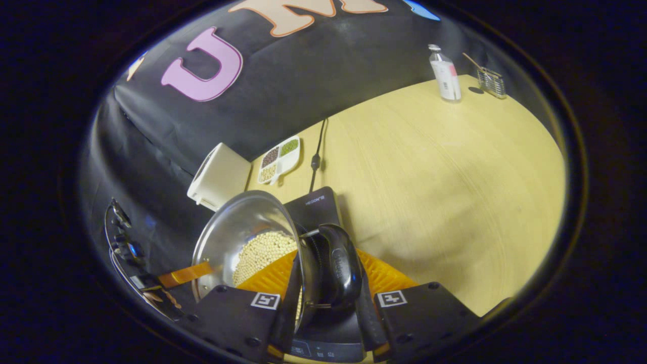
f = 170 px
How far is it from the spot at pixel column 340, row 133 over to the spot at pixel column 234, row 77? Answer in inches.
14.7
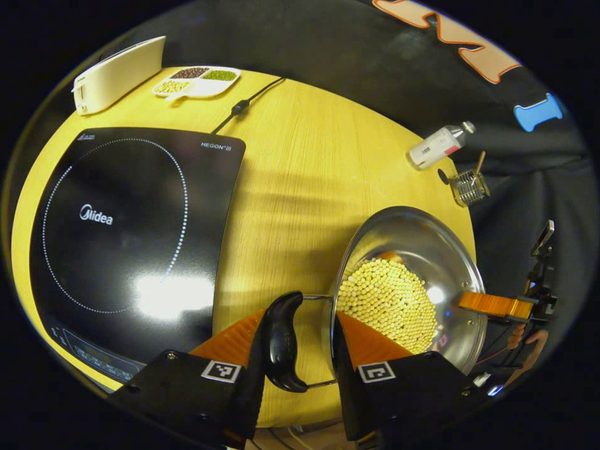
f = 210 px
How far is it from the spot at pixel column 175, row 322 over to the spot at pixel column 181, row 341? Answer in inches.
0.8
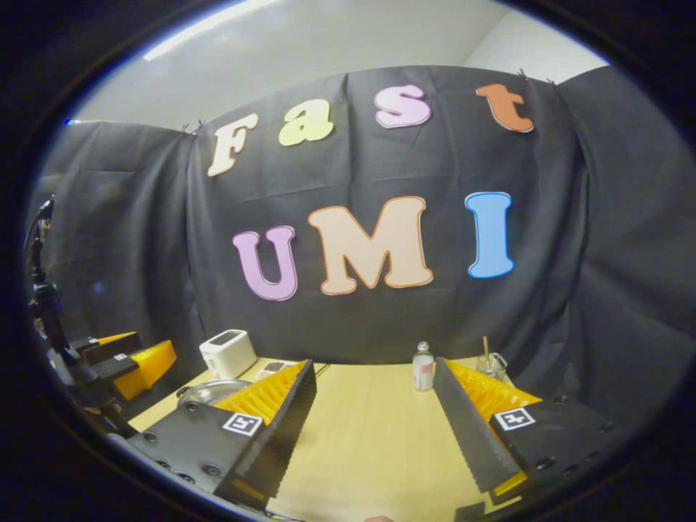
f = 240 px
How far is it from the spot at pixel column 525, row 138 over to the spot at pixel column 199, row 356? Answer in inches.
77.8
